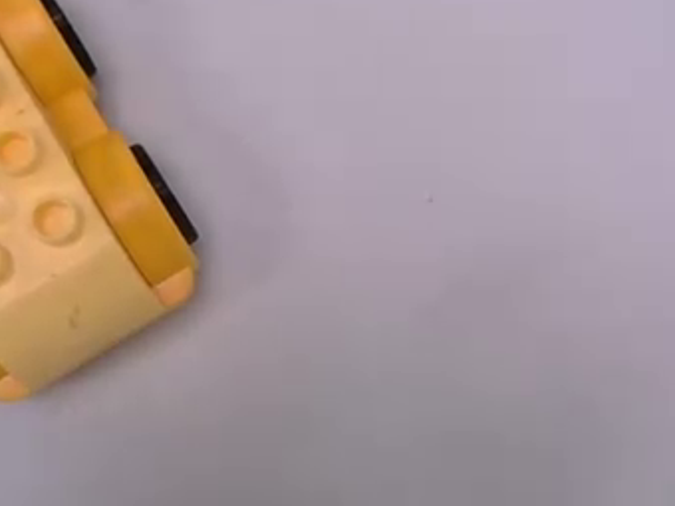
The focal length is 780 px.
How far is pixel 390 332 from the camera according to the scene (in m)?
0.19

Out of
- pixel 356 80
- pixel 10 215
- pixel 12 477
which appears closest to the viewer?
pixel 10 215

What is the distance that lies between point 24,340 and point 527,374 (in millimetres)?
117

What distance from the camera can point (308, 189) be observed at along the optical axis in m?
0.20

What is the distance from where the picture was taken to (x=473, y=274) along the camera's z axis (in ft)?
0.65

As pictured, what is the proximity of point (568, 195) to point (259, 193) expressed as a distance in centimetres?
8.0

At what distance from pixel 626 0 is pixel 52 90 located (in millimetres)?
152

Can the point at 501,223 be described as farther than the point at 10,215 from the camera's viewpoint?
Yes

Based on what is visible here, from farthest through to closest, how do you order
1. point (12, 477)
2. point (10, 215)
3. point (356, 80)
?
point (356, 80) → point (12, 477) → point (10, 215)

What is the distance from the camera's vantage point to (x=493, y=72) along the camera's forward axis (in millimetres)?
205

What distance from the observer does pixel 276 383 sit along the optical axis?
189 millimetres

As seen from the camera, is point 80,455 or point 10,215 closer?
point 10,215

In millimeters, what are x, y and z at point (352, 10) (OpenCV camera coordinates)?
(4, -64, 203)

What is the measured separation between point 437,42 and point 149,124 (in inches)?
3.07

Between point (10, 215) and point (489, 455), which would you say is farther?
point (489, 455)

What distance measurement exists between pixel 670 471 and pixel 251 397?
0.343 ft

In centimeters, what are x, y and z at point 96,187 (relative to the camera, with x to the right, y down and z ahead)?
(-4.9, -1.3, 15.5)

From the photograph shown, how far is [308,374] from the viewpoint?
19.0 centimetres

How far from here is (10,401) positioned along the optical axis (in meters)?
0.17

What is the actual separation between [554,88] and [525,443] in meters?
0.09

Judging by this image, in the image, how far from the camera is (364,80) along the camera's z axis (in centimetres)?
20.1

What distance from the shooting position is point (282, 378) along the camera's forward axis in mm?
190

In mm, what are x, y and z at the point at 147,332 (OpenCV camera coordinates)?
(-46, 19, 187)
